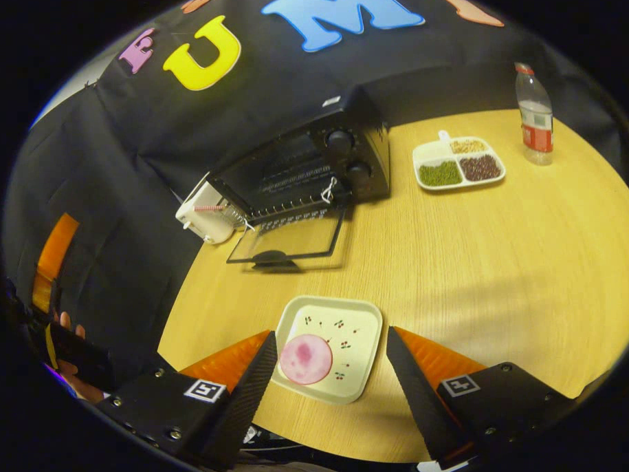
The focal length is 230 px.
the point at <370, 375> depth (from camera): 19.2 cm
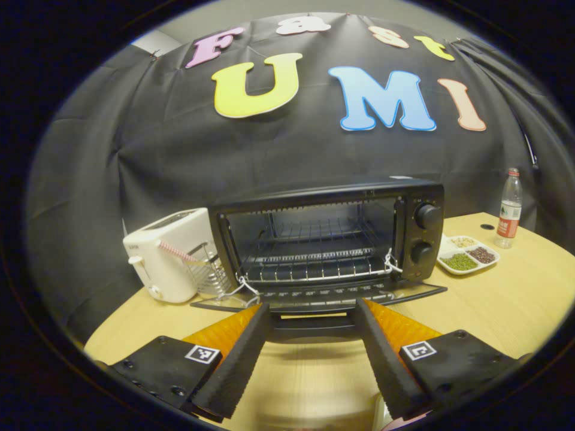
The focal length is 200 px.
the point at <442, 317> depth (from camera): 16.4 cm
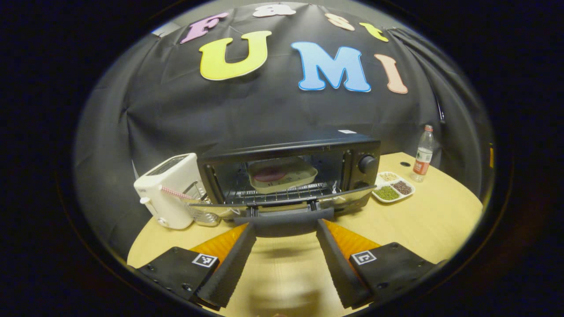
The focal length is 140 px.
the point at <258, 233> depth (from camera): 14.1 cm
